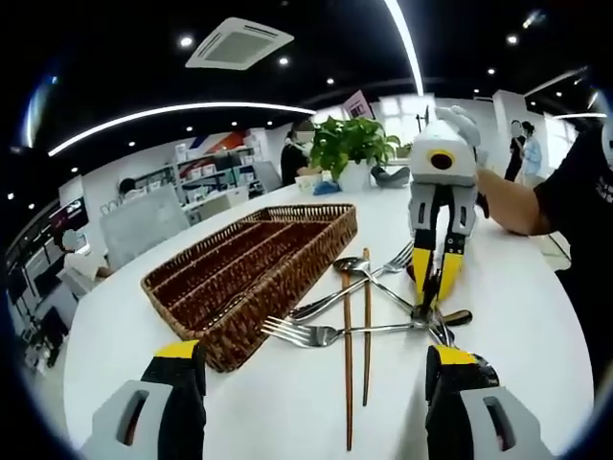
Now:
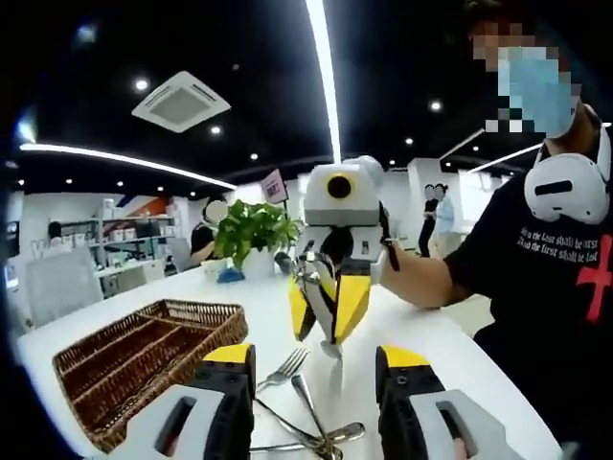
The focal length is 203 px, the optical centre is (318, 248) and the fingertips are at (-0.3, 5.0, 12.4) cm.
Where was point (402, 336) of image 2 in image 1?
[492, 254]
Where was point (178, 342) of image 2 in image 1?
[289, 239]
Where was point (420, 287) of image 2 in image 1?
[509, 211]
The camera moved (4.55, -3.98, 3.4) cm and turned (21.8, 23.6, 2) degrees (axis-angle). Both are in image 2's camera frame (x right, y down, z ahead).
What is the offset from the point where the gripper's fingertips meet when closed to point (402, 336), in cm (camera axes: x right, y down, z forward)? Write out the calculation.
Match in image 1: (492, 254)
Lens distortion: too large to triangulate
Depth by eye ≈ 27.7 cm
Right of the camera ≈ 13.3 cm
Down from the camera ≈ 13.8 cm
Offset = (right, down, depth) − fingertips = (13.3, 13.8, 27.7) − (-0.3, 5.0, 12.4) = (13.6, 8.8, 15.3) cm
If I closed now, would that point be between the fingertips? no
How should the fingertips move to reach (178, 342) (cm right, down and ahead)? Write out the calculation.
Match in image 1: (289, 239)
Lens distortion: too large to triangulate
Depth by eye ≈ 23.8 cm
Right of the camera ≈ -22.0 cm
Down from the camera ≈ 14.8 cm
Offset = (right, down, depth) − fingertips = (-22.0, 14.8, 23.8) − (-0.3, 5.0, 12.4) = (-21.7, 9.8, 11.4) cm
If I closed now, would that point be between the fingertips? no
